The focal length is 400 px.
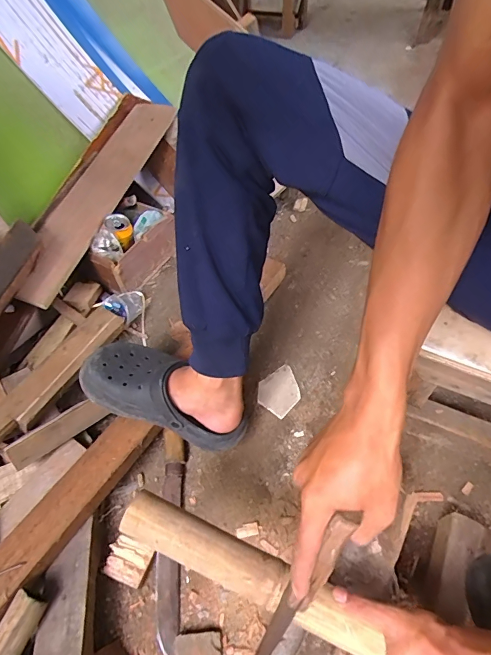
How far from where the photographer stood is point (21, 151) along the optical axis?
96.4 cm

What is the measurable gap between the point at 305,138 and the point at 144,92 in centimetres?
90.6

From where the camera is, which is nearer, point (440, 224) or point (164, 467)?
point (440, 224)

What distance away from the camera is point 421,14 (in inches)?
68.16

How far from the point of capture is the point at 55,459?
624 millimetres

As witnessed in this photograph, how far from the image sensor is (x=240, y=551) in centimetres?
42.4

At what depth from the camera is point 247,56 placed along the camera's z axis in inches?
16.24

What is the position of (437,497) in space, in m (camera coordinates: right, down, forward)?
(0.295, 0.262, 0.614)

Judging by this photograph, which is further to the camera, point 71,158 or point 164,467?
point 71,158

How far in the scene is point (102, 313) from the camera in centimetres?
79.4

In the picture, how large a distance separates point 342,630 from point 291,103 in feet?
1.756

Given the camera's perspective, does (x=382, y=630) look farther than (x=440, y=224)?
Yes

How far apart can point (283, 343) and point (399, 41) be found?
67.49 inches

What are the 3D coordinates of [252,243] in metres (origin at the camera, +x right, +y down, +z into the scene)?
(0.009, -0.103, 0.487)

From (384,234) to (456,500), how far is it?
50.4 centimetres

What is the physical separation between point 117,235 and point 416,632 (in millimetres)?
782

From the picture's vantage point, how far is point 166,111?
1.008 metres

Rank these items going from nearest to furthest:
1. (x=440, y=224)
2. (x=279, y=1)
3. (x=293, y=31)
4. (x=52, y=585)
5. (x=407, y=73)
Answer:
(x=440, y=224) → (x=52, y=585) → (x=407, y=73) → (x=293, y=31) → (x=279, y=1)

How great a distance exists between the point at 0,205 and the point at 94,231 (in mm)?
376

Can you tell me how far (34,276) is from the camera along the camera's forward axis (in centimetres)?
72.8

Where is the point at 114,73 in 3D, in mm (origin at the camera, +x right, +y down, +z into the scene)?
(-327, -631, 986)

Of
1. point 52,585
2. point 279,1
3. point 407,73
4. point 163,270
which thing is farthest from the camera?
point 279,1

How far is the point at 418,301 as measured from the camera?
298 mm
